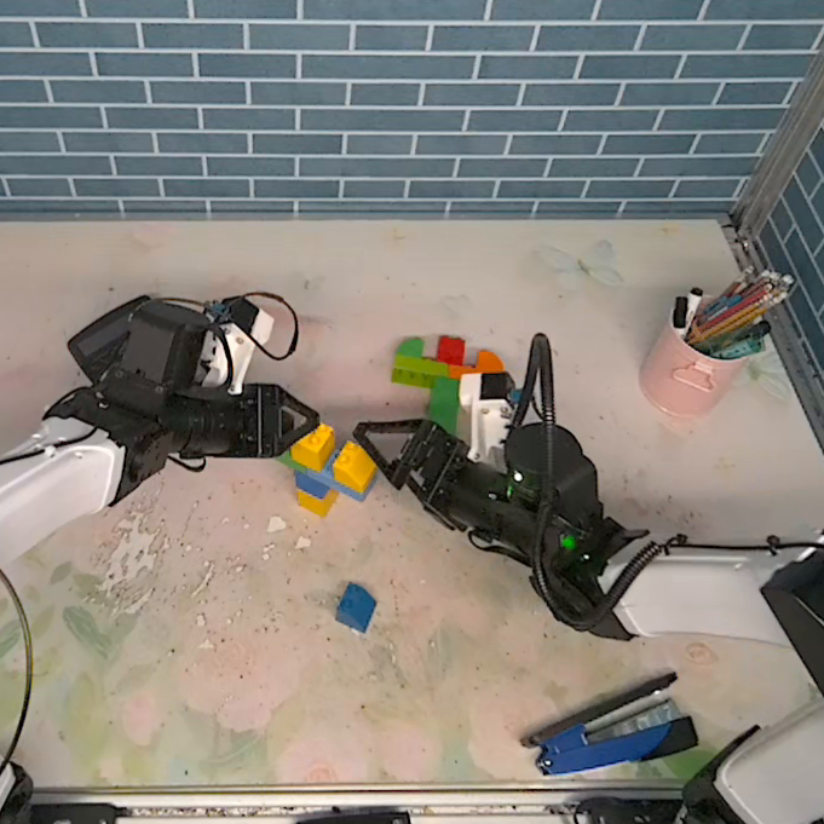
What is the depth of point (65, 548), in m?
0.929
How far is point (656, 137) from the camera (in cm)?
116.9
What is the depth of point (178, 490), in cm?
97.1
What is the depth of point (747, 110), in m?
1.141
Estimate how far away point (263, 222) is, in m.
1.266
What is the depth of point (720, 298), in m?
0.976
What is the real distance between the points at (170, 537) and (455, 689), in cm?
32.2
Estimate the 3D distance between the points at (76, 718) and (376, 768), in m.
0.279
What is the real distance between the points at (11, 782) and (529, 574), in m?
0.421
